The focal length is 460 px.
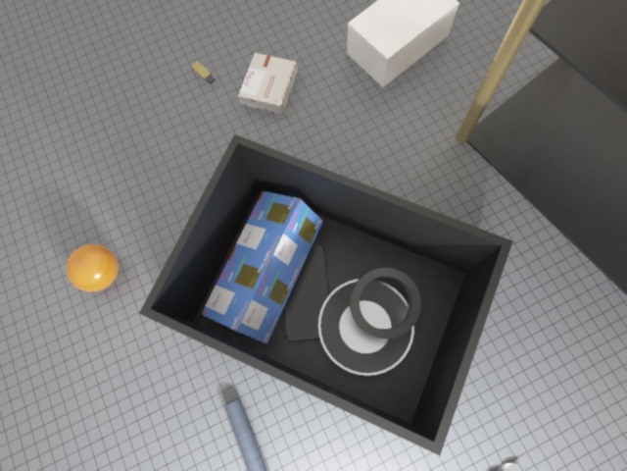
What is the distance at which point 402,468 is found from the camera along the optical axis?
640 mm

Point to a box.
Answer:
[267,82]

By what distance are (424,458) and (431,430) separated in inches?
5.91

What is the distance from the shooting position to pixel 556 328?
0.682 meters

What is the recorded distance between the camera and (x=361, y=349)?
0.682 m

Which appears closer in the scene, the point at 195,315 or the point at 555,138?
the point at 195,315

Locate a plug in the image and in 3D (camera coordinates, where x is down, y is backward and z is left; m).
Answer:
(203, 72), at (-0.298, -0.831, 0.201)

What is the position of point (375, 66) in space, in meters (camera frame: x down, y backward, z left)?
(-0.290, -0.783, -0.107)

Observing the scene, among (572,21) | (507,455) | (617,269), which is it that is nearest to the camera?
(572,21)

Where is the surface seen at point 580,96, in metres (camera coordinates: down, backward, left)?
(-0.238, -0.780, -0.457)

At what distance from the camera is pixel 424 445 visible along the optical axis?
19.39 inches

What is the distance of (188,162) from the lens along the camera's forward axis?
2.598 ft

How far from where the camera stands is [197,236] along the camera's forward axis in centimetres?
60.0

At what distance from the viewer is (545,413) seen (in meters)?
0.650

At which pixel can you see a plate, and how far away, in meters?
[357,342], 0.685 meters

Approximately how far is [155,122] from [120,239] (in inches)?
8.74

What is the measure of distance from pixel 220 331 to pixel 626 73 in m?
0.618

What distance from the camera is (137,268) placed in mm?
743

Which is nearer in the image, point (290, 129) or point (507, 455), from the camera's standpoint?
point (507, 455)

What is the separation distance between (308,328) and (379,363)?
117 millimetres
